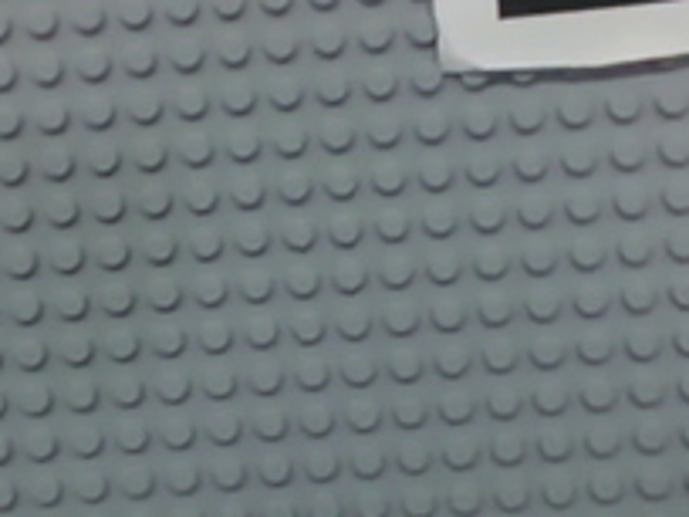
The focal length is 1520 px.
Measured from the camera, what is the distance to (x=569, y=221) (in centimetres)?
25.9

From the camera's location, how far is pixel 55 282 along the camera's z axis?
25.8 cm

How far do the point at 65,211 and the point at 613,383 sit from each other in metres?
0.097

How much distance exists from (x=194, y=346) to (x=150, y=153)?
0.110ft

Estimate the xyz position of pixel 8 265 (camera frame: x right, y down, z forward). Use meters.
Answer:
(-0.057, 0.001, 0.256)

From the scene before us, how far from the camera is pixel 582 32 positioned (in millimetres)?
256

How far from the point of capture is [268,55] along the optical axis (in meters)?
0.257

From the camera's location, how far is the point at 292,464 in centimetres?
26.0

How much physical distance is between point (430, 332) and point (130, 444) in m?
0.055

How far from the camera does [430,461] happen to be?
0.855 feet

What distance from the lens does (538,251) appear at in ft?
0.851

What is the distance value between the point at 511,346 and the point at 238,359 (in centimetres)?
4.7

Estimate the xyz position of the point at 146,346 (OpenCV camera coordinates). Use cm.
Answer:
(-3.4, 1.5, 25.9)

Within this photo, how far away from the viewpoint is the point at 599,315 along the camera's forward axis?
10.23 inches

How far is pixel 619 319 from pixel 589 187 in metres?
0.023

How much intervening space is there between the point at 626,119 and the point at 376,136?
0.042 meters

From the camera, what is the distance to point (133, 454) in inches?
10.22

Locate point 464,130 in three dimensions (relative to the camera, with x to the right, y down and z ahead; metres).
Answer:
(0.020, -0.021, 0.258)
